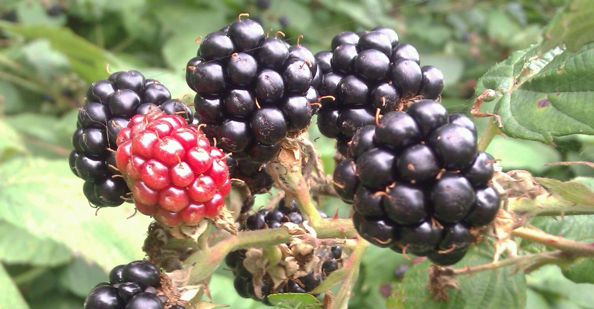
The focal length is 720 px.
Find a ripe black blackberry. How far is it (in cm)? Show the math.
Pixel: (418, 183)
Edges: (359, 130), (473, 237)
Apparent size = √((473 - 359)² + (237 - 130)²) = 156 px
True size ≈ 2.1 cm
Distance = focal length × true size / apparent size = 720 × 2.1 / 156 = 9.7 cm
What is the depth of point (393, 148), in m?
0.098
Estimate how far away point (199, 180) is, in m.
0.110
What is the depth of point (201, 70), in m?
0.113
